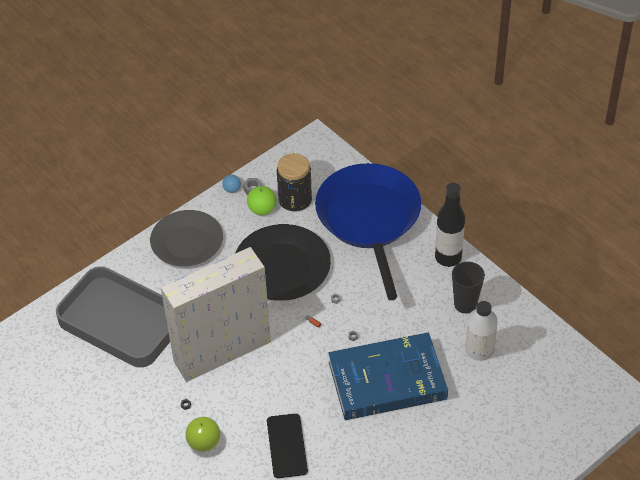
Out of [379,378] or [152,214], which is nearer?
[379,378]

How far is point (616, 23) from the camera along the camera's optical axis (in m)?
4.87

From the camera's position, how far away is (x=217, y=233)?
3296mm

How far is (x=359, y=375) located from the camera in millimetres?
3021

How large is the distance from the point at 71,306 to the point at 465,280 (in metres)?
0.86

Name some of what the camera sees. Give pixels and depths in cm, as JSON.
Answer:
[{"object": "plate", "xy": [289, 259], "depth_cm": 325.9}, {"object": "tray", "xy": [116, 316], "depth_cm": 317.1}]

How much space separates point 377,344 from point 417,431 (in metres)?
0.21

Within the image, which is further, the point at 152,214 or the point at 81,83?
the point at 81,83

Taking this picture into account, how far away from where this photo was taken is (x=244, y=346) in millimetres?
3081

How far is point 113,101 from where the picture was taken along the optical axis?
15.381 feet

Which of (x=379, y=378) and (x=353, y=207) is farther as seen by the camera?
(x=353, y=207)

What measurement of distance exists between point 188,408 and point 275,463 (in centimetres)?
22.8

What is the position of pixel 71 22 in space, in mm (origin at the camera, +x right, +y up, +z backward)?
(-837, 732, -4928)

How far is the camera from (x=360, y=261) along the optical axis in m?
3.26

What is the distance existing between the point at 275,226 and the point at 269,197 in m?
0.07

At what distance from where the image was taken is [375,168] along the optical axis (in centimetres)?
338.0

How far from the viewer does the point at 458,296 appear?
3113mm

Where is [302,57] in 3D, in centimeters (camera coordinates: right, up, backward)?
(-5.7, 59.8, -479.6)
